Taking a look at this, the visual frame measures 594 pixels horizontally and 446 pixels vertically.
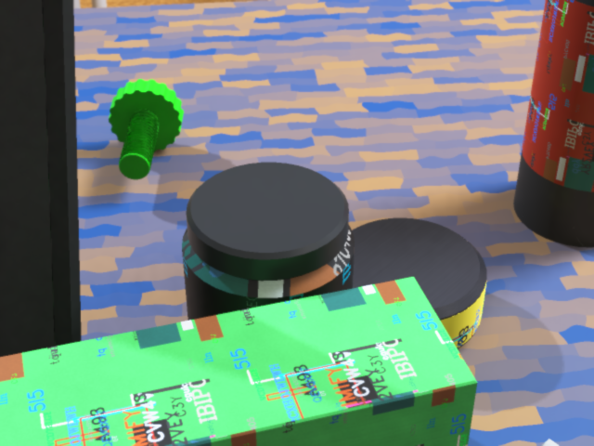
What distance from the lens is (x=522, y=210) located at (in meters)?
0.617

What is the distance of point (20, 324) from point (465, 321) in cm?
21.9

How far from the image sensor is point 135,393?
0.368 m

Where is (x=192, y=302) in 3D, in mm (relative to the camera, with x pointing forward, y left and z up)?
(448, 46, -35)

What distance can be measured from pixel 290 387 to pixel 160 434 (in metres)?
0.050

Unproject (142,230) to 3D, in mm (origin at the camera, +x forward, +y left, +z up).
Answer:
(613, 93, -5)

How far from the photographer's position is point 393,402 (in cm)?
36.7

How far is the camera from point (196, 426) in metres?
0.356

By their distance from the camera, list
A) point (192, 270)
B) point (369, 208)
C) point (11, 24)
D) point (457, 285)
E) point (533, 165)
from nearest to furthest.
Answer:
point (11, 24) < point (192, 270) < point (457, 285) < point (533, 165) < point (369, 208)

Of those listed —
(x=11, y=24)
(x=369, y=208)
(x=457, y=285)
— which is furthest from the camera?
(x=369, y=208)

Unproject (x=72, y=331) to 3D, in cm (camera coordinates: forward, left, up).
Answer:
(46.2, 10.2, -4.9)

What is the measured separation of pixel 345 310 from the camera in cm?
40.4

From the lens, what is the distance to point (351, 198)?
0.640 metres

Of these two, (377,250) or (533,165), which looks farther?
(533,165)

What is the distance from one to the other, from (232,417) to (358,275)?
7.07 inches

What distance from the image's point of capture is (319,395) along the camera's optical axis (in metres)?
0.367

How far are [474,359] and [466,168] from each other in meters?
0.178

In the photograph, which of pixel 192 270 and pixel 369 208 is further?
pixel 369 208

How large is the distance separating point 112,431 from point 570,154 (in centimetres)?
32.4

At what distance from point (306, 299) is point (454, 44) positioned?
45.2cm

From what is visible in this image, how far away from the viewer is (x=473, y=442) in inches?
18.94

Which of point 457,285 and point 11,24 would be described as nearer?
point 11,24

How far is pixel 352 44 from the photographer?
31.84 inches
